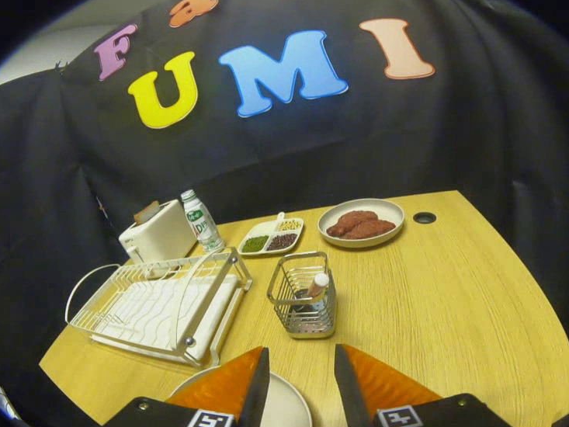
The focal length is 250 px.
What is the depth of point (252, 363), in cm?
12.0
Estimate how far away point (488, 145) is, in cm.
59.2
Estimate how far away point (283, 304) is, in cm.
30.4
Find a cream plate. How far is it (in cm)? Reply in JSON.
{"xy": [386, 210], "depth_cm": 60.7}
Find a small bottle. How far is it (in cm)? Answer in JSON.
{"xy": [197, 213], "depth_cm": 59.5}
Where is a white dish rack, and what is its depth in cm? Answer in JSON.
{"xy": [159, 308], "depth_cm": 47.6}
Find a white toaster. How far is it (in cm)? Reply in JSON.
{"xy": [159, 241], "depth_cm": 58.2}
